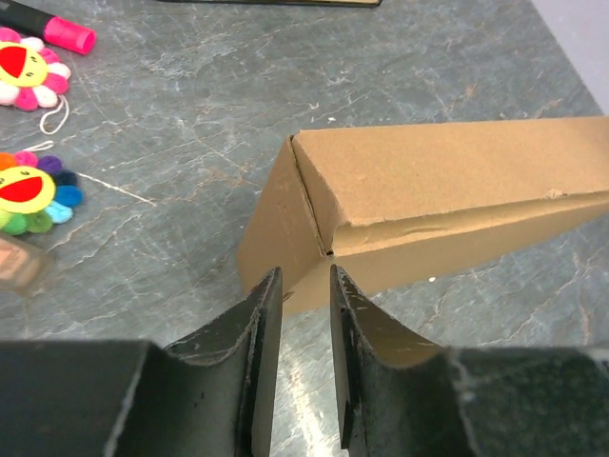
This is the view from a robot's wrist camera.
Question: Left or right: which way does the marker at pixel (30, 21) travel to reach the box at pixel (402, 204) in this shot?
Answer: right

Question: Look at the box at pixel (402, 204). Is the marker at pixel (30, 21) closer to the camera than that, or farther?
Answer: farther

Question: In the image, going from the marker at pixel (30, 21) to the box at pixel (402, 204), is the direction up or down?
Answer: down

